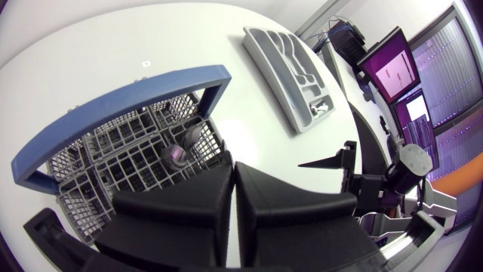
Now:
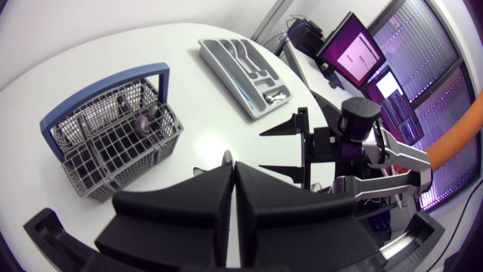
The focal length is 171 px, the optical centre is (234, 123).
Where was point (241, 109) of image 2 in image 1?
[284, 117]
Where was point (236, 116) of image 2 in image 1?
[279, 126]
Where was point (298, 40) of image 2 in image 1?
[339, 43]
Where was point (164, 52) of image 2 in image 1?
[203, 36]
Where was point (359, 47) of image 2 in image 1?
[399, 65]
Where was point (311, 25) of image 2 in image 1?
[355, 30]
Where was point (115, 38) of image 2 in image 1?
[141, 10]
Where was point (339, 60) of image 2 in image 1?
[377, 73]
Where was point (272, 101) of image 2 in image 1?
[316, 112]
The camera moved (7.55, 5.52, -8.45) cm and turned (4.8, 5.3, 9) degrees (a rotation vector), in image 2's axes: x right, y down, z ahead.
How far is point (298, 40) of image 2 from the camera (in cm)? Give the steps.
Same point in image 1: (339, 43)
Lens distortion: too large to triangulate
Depth by eye ≈ 118.1 cm
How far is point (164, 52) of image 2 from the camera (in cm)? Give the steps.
Same point in image 1: (203, 36)
Lens distortion: too large to triangulate
Depth by eye ≈ 54.2 cm
